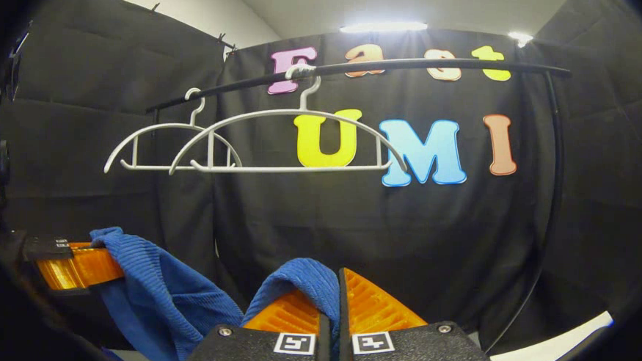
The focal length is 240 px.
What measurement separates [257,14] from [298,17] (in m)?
0.572

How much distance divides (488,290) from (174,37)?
228.9 centimetres

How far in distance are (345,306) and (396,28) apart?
1.450 metres

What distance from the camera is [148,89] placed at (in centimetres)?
85.4

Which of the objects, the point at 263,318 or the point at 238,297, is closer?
the point at 263,318

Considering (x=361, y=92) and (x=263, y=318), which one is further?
(x=361, y=92)

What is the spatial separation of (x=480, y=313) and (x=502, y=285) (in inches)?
9.00

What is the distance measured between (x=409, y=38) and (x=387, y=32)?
0.133m

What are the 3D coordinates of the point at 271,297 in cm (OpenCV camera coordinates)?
(-2.7, 7.1, 10.9)

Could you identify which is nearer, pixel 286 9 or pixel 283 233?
pixel 283 233

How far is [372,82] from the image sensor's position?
1.005 m

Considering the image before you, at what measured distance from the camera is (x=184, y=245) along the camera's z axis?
3.191 feet

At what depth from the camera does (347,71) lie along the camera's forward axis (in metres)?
0.319

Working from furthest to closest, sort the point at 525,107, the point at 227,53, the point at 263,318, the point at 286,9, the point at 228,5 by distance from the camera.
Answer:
the point at 286,9 > the point at 228,5 > the point at 227,53 > the point at 525,107 > the point at 263,318

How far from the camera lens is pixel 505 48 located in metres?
0.807

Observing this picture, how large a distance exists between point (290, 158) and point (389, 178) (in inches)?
17.54

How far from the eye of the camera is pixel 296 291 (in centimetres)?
11.3

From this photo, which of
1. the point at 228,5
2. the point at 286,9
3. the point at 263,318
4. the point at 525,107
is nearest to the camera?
the point at 263,318

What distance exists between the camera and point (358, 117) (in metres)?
0.997

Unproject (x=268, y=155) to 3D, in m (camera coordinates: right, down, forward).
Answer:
(-0.245, -0.132, 1.077)

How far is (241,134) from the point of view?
1136mm

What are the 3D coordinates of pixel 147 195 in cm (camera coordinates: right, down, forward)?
(-79.5, 9.6, 86.6)

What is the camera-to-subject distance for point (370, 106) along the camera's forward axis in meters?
0.990
